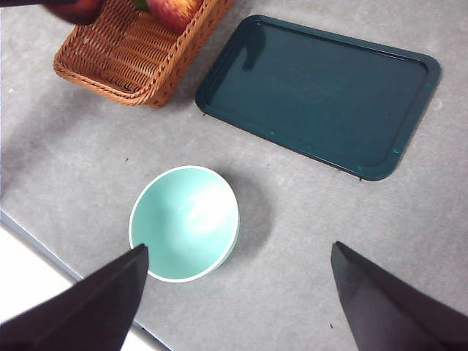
Looking at the gripper, is the teal bowl at (184, 223) off to its left or its right?
Left.
How far do I need to slide sideways to line up with the dark tray at (318, 94)? Give it in cm.
Right: 10 cm.
Along the approach vector, what's the offset from the TCP to the teal bowl at (184, 223)? Give it in cm.
Roughly 24 cm.
